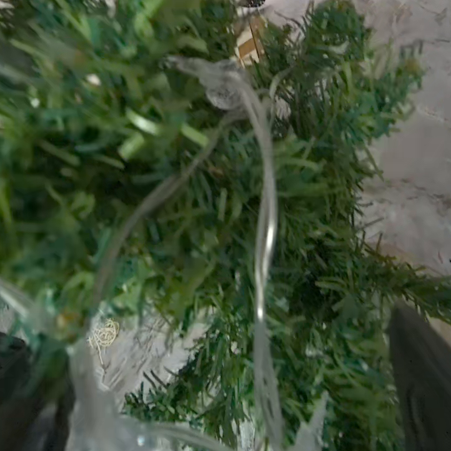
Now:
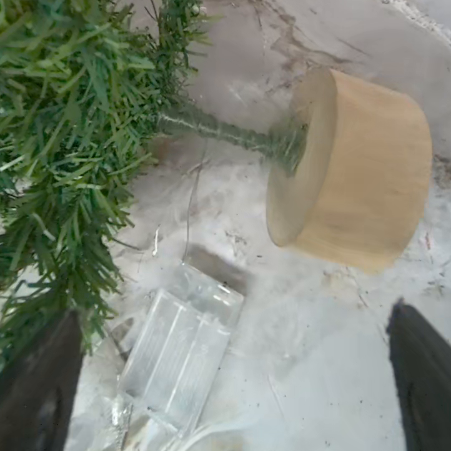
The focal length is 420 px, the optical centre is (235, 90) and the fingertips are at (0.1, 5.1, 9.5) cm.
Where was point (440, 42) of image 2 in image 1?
[421, 116]
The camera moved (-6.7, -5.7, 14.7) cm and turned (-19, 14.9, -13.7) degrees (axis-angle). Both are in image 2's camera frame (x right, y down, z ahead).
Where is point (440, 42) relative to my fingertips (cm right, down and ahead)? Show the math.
Match in image 1: (421, 116)
Lens distortion: small
Corrected for the turn = (421, 116) rotated by (19, -14.9, 13.7) degrees = (309, 7)
Shift in x = 309 - 440 = -131 px
Pixels from centre = 309 - 235 = 74 px
Depth = (focal length * move right - pixels from centre * move ahead) / shift = (420 * (-6.7) - 74 * 14.7) / (-131) = (-2814 - 1087.8) / (-131) = -3901.8 / (-131) = 29.8 cm
Right of the camera: about 14.6 cm
Down from the camera: about -3.2 cm
Offset = (right, down, depth) - fingertips = (14.6, -3.2, 29.8) - (0.1, 5.1, 9.5) = (14.5, -8.3, 20.3) cm
Is that point where the fingertips would close? no
